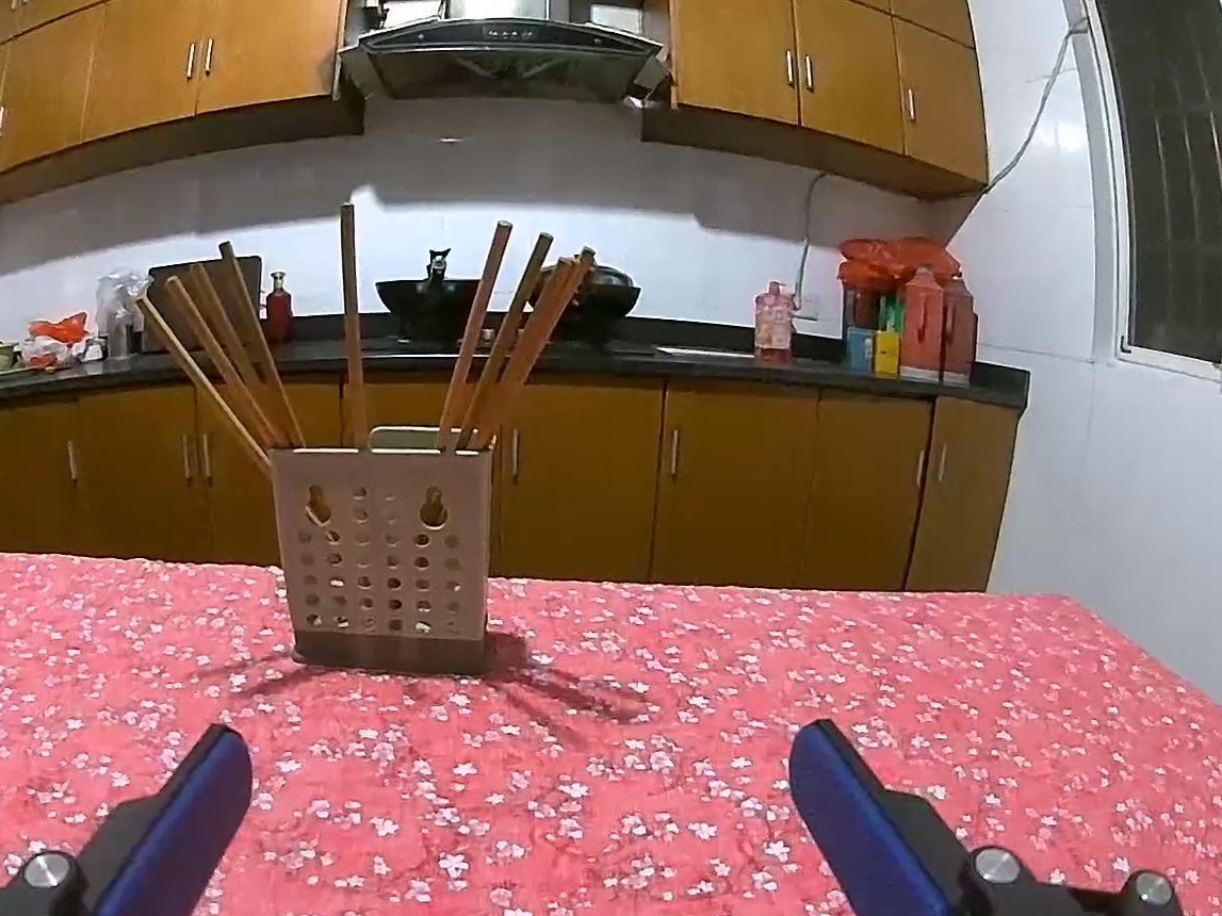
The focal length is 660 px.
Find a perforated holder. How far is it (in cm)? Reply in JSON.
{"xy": [379, 530], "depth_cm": 37.9}
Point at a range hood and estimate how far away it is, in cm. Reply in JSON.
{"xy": [510, 35], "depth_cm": 129.5}
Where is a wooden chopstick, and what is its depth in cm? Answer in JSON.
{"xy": [486, 376], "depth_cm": 34.0}
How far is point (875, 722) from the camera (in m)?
0.36
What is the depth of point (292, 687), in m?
0.38
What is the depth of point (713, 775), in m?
0.32
